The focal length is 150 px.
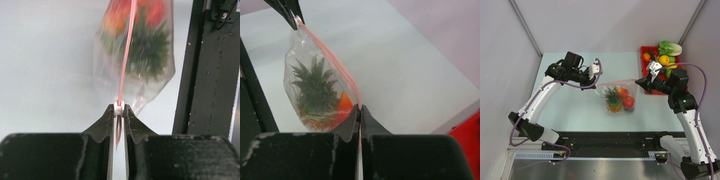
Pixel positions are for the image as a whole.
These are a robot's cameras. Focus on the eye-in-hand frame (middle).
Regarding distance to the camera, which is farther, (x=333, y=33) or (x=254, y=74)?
(x=333, y=33)

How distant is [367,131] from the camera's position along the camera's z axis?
82 millimetres

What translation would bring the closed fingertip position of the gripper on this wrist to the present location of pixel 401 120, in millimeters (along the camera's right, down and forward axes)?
(132, 80, 333)

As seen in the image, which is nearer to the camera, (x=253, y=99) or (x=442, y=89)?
(x=253, y=99)

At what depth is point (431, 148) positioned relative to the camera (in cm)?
3.3

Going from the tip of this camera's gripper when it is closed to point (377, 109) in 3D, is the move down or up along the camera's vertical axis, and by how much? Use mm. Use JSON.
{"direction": "down", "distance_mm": 44}

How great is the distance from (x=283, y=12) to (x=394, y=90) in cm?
40.4

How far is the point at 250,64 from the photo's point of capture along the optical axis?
532 millimetres

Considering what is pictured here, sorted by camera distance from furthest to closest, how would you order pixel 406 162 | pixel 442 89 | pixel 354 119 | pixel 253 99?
pixel 442 89, pixel 253 99, pixel 354 119, pixel 406 162

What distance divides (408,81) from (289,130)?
1.443 ft

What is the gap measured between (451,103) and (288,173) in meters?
0.60

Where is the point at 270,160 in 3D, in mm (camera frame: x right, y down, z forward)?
(-19, 15, 31)

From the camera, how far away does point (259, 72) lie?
517 millimetres

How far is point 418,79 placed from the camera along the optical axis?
56.4cm

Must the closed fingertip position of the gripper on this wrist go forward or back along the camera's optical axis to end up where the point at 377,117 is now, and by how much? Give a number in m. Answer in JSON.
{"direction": "forward", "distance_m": 0.331}

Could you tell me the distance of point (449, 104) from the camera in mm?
526

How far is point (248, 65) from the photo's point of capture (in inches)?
20.83

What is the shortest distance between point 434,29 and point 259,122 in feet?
2.42

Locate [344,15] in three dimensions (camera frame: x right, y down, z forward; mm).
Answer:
(-84, -359, 692)

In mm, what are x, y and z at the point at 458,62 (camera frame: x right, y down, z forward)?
(397, -116, 596)

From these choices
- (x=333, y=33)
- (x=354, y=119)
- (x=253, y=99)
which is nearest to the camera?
(x=354, y=119)

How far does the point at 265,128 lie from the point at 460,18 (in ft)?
2.46

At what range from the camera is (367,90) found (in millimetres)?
522

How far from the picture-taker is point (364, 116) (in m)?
0.11

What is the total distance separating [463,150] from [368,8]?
72.4 centimetres

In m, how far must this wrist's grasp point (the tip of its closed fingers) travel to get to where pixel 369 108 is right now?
0.35
